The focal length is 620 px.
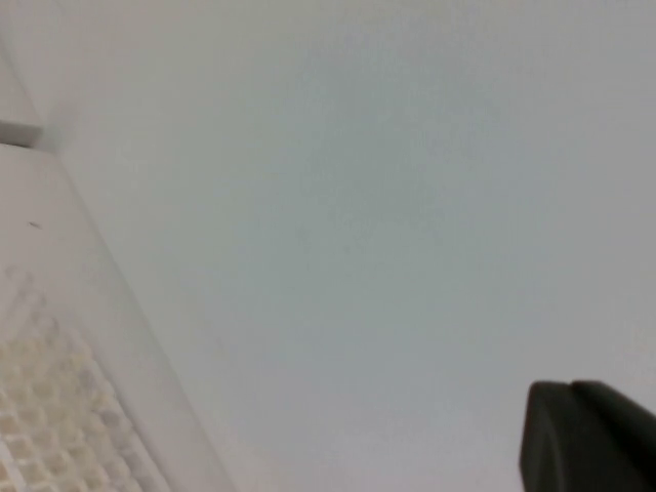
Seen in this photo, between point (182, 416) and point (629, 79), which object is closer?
point (629, 79)

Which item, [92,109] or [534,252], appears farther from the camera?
[92,109]

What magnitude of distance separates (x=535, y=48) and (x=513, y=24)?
0.074 ft

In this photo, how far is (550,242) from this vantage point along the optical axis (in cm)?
39.7

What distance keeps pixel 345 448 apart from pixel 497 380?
0.145 metres

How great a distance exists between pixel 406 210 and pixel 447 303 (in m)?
0.075

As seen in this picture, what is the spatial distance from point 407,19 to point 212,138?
0.689 ft

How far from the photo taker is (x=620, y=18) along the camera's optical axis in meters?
0.365

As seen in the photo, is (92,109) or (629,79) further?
(92,109)

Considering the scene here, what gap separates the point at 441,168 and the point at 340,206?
0.090 meters

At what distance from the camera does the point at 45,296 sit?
0.575 m

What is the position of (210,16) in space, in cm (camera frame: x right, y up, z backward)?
(-9.9, 21.5, -56.7)

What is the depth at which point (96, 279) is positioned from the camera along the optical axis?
0.628m

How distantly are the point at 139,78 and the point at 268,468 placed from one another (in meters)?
0.399

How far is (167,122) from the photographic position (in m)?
0.606

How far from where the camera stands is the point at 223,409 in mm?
580

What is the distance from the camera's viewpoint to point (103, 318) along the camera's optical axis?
60.0 cm

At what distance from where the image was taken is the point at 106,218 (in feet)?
2.191

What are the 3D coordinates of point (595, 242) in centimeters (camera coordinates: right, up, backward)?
(16.8, 0.6, -38.1)

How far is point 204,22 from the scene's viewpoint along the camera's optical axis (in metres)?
0.571

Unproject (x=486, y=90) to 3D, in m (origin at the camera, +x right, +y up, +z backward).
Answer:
(0.112, 0.109, -0.418)
